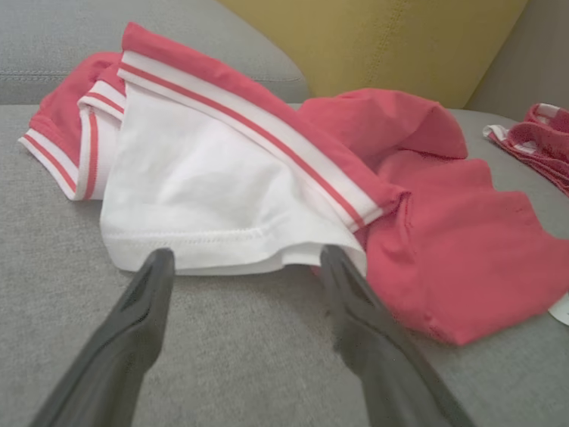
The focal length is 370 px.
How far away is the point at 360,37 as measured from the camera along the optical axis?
59.8 centimetres

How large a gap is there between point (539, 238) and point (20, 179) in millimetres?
341

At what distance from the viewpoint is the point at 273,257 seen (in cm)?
16.3

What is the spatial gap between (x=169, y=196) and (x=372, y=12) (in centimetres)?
53.2

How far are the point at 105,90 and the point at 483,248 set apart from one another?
250mm

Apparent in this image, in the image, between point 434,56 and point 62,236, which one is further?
point 434,56

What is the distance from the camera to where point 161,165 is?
179mm

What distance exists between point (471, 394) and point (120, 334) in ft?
0.54

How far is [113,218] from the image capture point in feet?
0.52

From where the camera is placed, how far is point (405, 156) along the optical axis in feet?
1.02

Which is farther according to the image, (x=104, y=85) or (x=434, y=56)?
(x=434, y=56)

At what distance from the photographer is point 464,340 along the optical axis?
18.5 centimetres

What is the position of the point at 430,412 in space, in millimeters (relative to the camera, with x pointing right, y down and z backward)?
(24, 33, -62)

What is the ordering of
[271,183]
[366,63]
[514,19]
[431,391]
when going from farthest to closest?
[514,19] > [366,63] > [271,183] > [431,391]

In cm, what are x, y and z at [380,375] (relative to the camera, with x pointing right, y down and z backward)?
(1.8, 3.1, -7.2)

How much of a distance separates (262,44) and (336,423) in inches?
24.58

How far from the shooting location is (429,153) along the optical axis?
33.7 centimetres

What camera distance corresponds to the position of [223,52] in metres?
0.55

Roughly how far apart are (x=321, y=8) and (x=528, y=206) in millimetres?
506

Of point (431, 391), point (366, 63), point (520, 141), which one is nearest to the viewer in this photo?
point (431, 391)

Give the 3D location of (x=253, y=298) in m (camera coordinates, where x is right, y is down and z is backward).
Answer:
(-0.014, 0.040, -0.172)

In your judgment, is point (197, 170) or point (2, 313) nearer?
point (2, 313)

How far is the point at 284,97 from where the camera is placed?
0.59m
